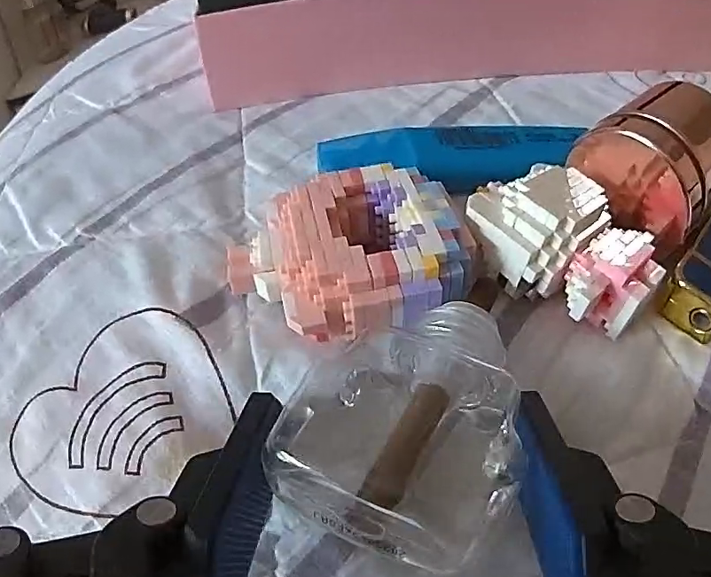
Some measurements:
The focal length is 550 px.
[request] Estimate the distance between the camera and the spot at pixel <228, 300>. In centimetres, please. No need to be exact.
[reply] approximately 15 centimeters
[request] Give the range difference of the spot at pixel <601, 261> relative to the spot at pixel <113, 549>. In centimetres, please. No need to be exact.
[reply] approximately 6 centimeters
[request] Quick one: depth of the spot at pixel <98, 441> (centimetres)? No need to be exact.
[reply] approximately 12 centimeters
